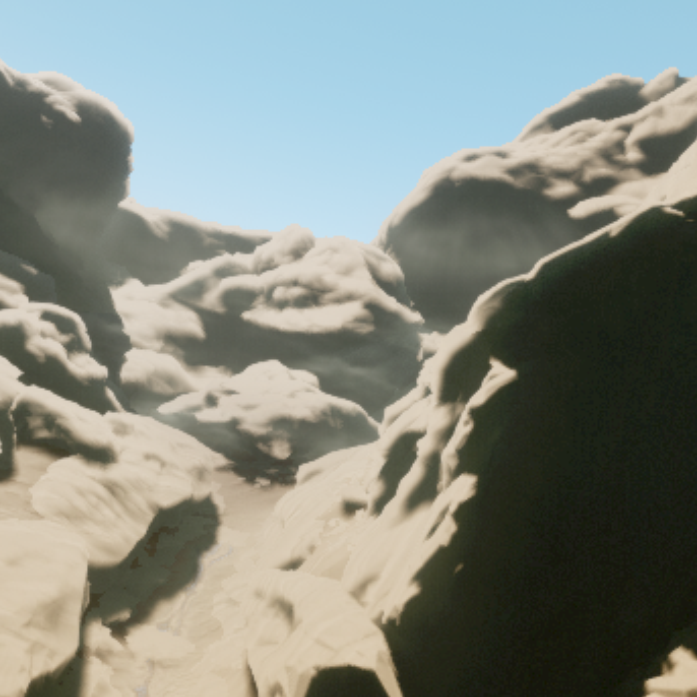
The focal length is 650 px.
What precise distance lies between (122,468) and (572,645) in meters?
25.2

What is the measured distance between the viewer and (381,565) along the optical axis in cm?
2181

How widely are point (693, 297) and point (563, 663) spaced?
35.8ft

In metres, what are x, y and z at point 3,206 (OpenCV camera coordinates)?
(-30.82, -12.23, 59.87)

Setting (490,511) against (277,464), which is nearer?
(490,511)

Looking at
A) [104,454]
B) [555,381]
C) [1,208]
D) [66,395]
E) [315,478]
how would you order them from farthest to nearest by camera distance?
[1,208]
[66,395]
[315,478]
[104,454]
[555,381]

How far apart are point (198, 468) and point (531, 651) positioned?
91.4 feet

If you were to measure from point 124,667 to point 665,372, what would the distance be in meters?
21.9

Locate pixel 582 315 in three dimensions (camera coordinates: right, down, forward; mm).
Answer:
(6915, -828, 19456)

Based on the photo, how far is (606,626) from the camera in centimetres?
1480

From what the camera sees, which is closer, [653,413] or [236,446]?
[653,413]

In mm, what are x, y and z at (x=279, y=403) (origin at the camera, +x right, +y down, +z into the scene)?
(-5908, 5046, 55629)

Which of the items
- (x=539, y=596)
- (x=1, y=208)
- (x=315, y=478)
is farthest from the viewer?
(x=1, y=208)

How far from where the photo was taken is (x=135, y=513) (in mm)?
31574

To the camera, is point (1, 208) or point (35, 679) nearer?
point (35, 679)

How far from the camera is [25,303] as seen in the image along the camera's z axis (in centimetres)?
4583

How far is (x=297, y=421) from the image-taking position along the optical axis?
54144 millimetres

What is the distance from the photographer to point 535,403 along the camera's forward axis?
1853 cm

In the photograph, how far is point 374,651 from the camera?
1825 cm

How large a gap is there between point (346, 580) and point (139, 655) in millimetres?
9775

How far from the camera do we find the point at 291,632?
71.4 ft

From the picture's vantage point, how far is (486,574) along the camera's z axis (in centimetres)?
1725

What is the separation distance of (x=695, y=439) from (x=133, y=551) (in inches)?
977
